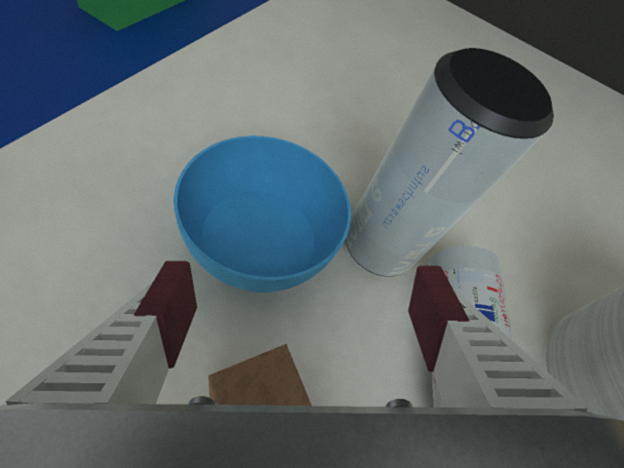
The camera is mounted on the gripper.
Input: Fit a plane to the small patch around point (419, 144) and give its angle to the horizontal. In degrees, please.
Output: 90
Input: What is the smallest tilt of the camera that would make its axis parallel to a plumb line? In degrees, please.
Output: 34
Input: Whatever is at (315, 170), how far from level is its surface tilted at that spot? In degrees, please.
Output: 84
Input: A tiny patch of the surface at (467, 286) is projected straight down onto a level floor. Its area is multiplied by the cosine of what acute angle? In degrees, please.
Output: 30
